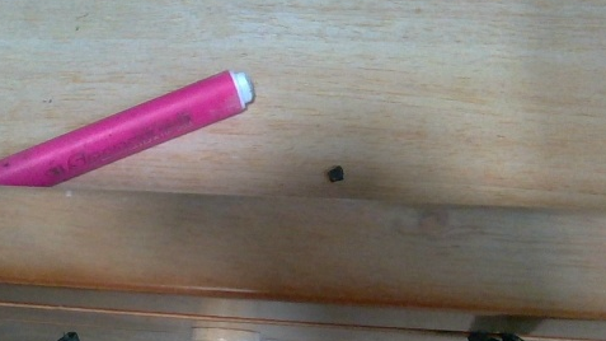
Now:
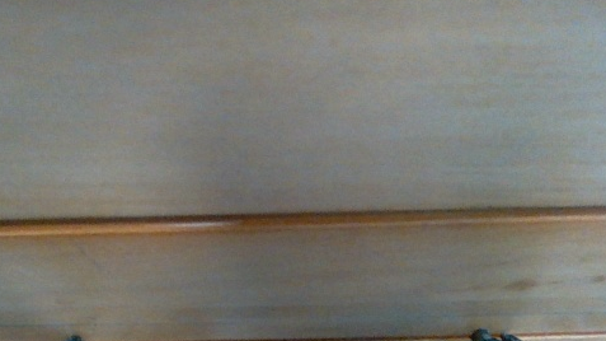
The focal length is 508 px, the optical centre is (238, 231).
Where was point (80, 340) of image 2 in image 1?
on the gripper
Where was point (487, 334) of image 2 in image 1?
on the gripper
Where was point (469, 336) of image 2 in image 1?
on the gripper
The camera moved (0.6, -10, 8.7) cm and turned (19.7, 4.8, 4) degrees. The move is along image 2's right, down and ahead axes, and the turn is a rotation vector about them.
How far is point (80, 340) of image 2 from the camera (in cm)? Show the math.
In image 1: it moves with the camera, so can't triangulate
Depth by eye ≈ 9.4 cm
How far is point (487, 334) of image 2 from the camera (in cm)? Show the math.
In image 1: it moves with the camera, so can't triangulate
Depth by eye ≈ 9.5 cm
